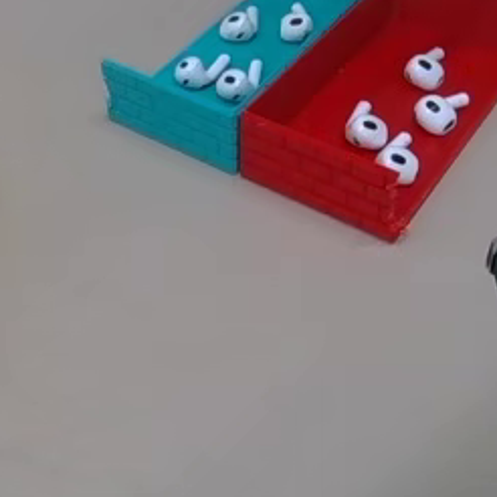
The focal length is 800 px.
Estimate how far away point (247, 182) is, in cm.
30.9
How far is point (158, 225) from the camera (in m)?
0.29
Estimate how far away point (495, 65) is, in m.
0.35
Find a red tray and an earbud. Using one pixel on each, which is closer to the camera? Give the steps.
Red tray: pixel (419, 11), depth ≈ 37.1 cm
Earbud: pixel (437, 112), depth ≈ 31.7 cm
Depths: 31.7 < 37.1
Closer: earbud
